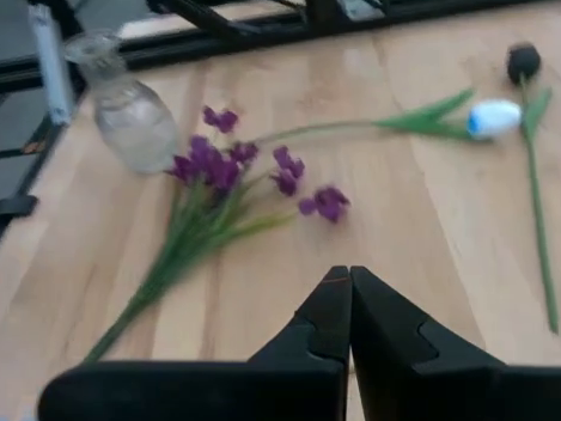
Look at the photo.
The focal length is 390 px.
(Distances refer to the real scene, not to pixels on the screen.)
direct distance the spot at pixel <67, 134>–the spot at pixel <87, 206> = 15.7 centimeters.
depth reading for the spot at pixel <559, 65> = 41.7 centimeters.
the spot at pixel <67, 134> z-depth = 52.0 centimeters.
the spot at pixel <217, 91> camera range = 51.9 centimeters.
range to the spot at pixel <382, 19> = 54.0 centimeters.
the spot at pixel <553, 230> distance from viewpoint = 28.6 centimeters.
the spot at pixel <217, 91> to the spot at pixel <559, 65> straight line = 41.6 centimeters.
